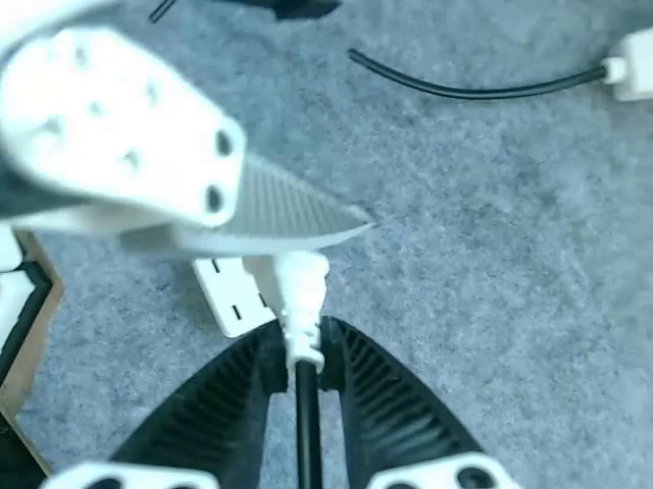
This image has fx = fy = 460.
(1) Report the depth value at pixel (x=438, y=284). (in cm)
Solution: 21.5 centimetres
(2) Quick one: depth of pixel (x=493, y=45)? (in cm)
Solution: 21.7 centimetres
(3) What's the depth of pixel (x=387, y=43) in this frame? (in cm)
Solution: 21.1 centimetres
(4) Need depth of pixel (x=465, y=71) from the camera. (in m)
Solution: 0.216 metres
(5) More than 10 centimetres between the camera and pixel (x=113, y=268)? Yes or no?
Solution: Yes
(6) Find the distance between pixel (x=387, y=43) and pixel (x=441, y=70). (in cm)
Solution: 2.8 centimetres
